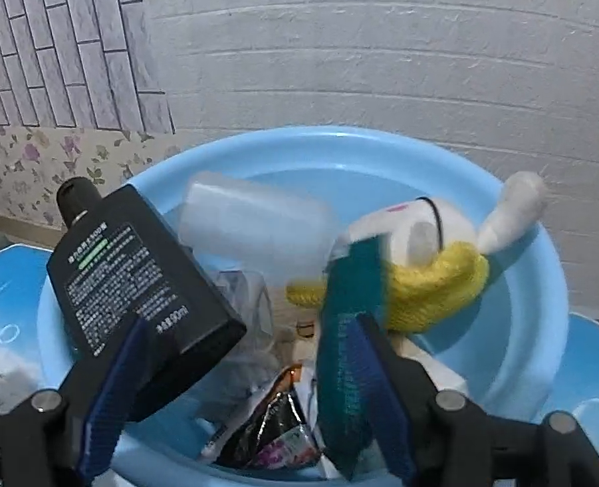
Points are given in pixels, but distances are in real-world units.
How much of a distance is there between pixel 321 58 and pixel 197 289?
1.868 ft

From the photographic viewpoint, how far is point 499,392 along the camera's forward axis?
136 mm

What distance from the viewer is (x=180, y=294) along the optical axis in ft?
0.45

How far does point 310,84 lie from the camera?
0.64m

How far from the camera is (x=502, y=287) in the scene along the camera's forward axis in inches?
7.75

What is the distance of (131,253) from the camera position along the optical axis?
14.9cm

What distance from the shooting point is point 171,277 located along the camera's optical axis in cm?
14.1

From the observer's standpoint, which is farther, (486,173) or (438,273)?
(486,173)

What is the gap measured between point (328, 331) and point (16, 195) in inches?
54.75

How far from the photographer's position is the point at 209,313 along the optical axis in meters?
0.13

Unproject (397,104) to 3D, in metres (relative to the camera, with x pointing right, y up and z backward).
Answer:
(0.164, 0.222, -0.624)

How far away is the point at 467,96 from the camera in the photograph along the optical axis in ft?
1.90

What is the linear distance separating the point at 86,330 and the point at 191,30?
2.098ft

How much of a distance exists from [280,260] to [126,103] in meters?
0.76

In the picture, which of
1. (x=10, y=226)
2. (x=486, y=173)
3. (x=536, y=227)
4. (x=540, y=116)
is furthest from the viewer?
(x=10, y=226)

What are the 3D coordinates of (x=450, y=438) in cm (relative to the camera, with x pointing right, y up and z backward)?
(3.0, -3.8, -7.0)

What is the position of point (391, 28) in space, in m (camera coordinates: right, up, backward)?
(0.147, 0.318, -0.545)

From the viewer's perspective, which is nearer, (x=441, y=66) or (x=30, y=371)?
(x=30, y=371)

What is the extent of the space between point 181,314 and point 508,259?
165 mm

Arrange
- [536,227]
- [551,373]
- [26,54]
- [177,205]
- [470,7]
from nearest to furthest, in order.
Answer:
[551,373]
[536,227]
[177,205]
[470,7]
[26,54]

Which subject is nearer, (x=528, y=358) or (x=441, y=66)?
(x=528, y=358)

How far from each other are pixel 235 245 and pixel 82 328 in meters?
0.07

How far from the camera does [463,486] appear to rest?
0.06 metres
